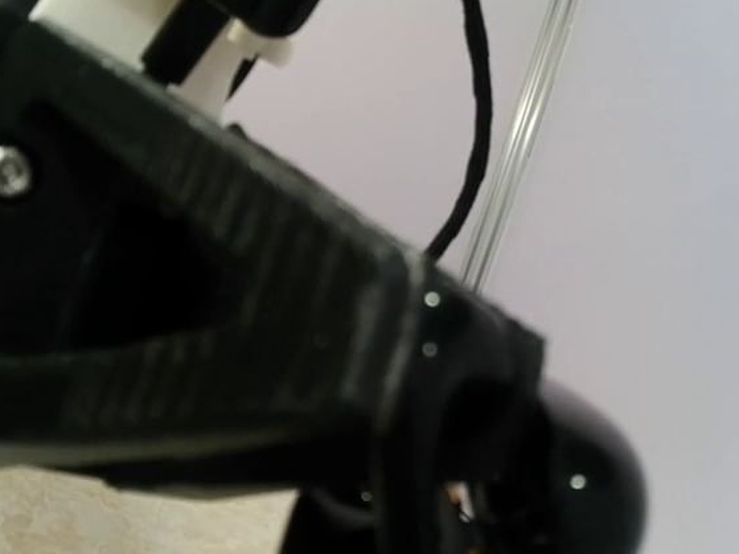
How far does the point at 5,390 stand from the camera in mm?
69

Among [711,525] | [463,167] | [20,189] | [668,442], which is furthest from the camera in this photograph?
[463,167]

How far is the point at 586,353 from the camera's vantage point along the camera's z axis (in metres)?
0.830

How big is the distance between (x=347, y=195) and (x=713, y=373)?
0.499 meters

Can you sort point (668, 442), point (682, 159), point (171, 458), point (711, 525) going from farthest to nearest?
point (682, 159), point (668, 442), point (711, 525), point (171, 458)

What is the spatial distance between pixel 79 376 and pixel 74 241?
0.098 feet

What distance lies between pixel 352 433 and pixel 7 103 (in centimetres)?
6.7

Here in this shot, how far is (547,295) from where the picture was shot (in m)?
0.906

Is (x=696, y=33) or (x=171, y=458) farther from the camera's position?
(x=696, y=33)

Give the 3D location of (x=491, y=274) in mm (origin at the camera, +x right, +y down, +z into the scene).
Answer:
(183, -4, 1006)

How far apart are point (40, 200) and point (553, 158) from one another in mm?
935

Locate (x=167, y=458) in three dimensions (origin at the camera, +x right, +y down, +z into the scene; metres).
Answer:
(-0.019, 0.017, 0.062)

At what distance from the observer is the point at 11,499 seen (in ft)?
1.852

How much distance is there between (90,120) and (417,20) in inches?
33.91

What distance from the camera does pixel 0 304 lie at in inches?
3.33

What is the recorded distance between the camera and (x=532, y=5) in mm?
962

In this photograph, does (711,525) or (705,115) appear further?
(705,115)

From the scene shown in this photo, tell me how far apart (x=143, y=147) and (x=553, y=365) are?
85.3 cm

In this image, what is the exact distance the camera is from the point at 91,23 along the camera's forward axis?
125mm

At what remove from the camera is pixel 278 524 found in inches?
27.78

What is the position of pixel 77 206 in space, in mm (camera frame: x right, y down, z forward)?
(-40, -9, 87)

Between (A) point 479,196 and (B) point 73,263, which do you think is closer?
(B) point 73,263

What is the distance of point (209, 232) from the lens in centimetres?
6.3
